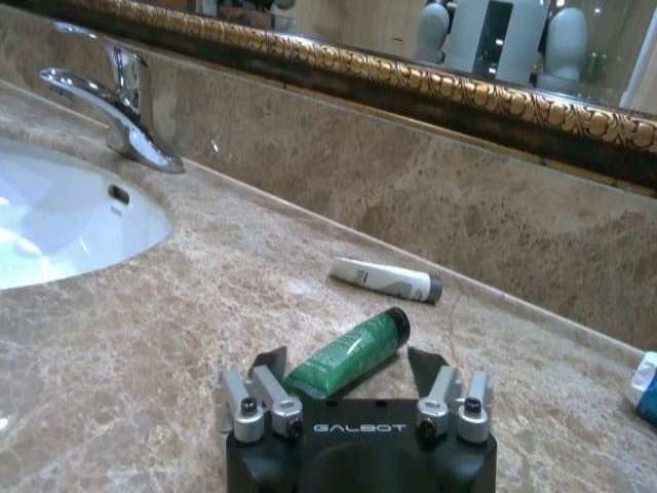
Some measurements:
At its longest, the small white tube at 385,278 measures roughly 11.5 cm.
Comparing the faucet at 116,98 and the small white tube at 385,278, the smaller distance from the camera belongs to the small white tube.
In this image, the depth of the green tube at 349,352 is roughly 21.4 cm.
